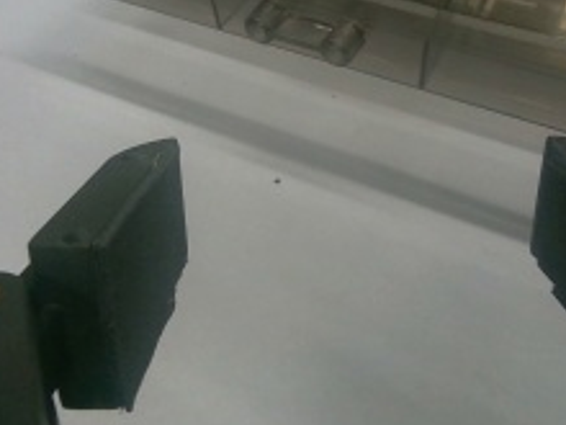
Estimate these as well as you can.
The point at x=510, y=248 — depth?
16.9 cm.
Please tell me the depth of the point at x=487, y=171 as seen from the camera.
18.7 cm.
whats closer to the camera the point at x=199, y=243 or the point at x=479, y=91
The point at x=479, y=91.
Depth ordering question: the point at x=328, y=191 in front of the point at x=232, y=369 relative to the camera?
Nope.
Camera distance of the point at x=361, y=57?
16.5 cm.
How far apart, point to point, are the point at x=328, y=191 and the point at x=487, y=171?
5.6 cm.
